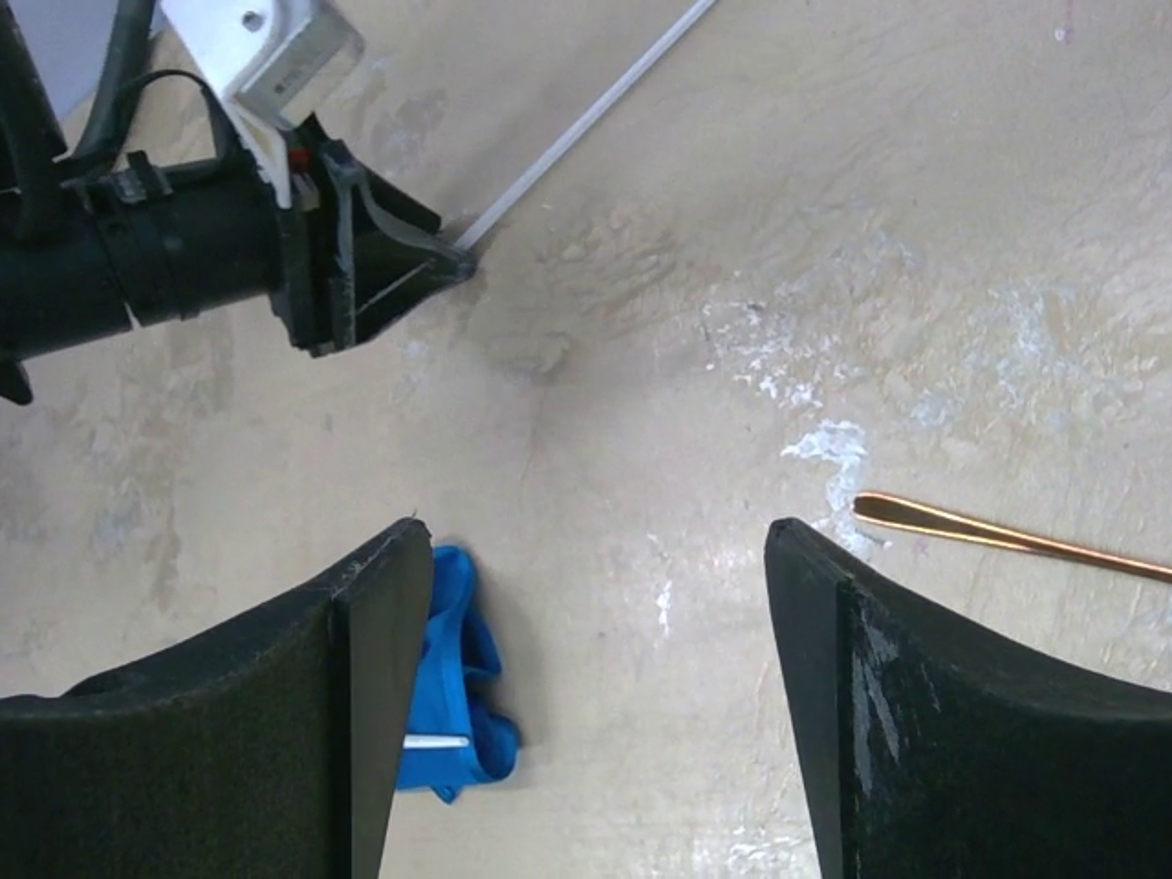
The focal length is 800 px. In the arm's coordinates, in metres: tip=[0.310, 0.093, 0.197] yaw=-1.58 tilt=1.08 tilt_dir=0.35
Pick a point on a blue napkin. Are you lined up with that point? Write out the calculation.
Blue napkin: pixel (458, 663)
Spot straight below the gripper: (870, 520)
Error right in the picture: about -0.171 m
Error up in the picture: about -0.066 m
Picture right, in the arm's axes = (cos(yaw), sin(yaw)) = (cos(-1.58), sin(-1.58)) = (-0.009, -1.000)
Picture up, in the arm's axes = (-sin(yaw), cos(yaw)) = (1.000, -0.009)
Move = error right * picture right + error up * picture up = -0.171 * (-0.009, -1.000) + (-0.066) * (1.000, -0.009) = (-0.064, 0.172) m
Goal = tip + move = (0.310, 0.093) + (-0.064, 0.172) = (0.246, 0.265) m
Distance to move = sqrt((-0.064)^2 + 0.172^2) = 0.184 m
Lined up (within 0.02 m)? 0.184 >= 0.02, so no
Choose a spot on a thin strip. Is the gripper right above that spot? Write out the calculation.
Thin strip: pixel (663, 44)
Spot straight below the gripper: (870, 520)
Error right in the picture: about -0.082 m
Error up in the picture: about 0.212 m
Picture right, in the arm's axes = (cos(yaw), sin(yaw)) = (cos(-1.58), sin(-1.58)) = (-0.009, -1.000)
Picture up, in the arm's axes = (-sin(yaw), cos(yaw)) = (1.000, -0.009)
Move = error right * picture right + error up * picture up = -0.082 * (-0.009, -1.000) + 0.212 * (1.000, -0.009) = (0.213, 0.080) m
Goal = tip + move = (0.310, 0.093) + (0.213, 0.080) = (0.523, 0.173) m
Distance to move = sqrt(0.213^2 + 0.080^2) = 0.228 m
Lined up (within 0.02 m)? 0.228 >= 0.02, so no
